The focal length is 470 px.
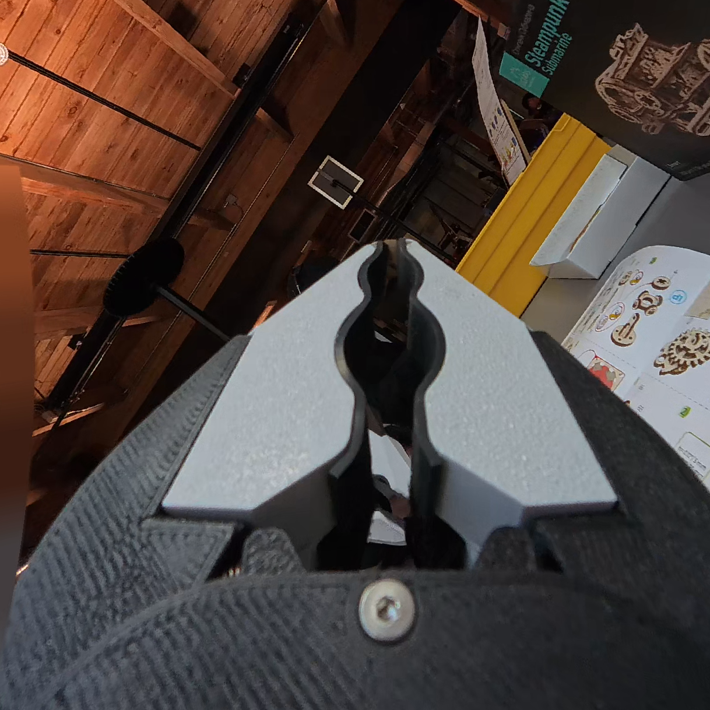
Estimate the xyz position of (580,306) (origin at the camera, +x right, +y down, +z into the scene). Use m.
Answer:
(0.203, -0.047, 0.400)

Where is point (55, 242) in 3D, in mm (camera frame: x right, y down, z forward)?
(-2312, -944, 3783)

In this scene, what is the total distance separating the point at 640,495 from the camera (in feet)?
0.217

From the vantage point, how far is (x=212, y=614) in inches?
2.23

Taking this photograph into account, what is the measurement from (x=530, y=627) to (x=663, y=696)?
0.49 inches

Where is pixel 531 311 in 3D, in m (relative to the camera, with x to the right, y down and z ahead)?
(0.222, -0.061, 0.564)

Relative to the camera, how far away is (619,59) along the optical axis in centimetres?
23.3

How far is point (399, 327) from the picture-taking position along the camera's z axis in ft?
3.715

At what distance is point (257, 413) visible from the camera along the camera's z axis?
0.083 meters

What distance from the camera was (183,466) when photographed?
76 mm

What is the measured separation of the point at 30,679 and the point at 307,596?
2.9 centimetres

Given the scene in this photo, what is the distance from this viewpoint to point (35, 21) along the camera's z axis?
2.467m

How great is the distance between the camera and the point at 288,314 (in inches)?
4.05

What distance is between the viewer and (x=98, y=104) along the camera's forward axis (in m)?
3.167
